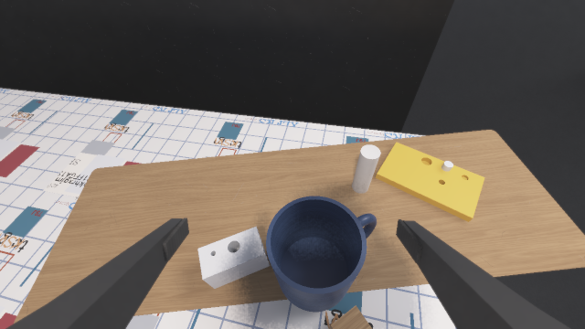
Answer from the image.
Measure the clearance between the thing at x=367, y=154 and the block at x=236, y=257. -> 14.4 cm.
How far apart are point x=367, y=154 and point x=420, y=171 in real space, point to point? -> 11.2 cm.
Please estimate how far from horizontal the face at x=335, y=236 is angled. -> 89 degrees.
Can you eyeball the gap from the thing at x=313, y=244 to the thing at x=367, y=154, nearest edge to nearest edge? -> 6.7 cm.
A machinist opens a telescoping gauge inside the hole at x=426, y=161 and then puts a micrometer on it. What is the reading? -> 1.5 cm.
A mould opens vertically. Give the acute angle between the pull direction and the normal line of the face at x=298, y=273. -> 0 degrees.
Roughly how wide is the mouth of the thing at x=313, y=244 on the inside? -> 7.8 cm.
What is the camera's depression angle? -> 52 degrees.
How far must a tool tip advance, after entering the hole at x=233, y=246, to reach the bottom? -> 2.2 cm.
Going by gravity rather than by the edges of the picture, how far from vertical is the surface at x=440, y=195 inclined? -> 90 degrees.
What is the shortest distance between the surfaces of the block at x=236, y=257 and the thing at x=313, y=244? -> 0.9 cm.
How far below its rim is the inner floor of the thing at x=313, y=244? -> 9.0 cm.
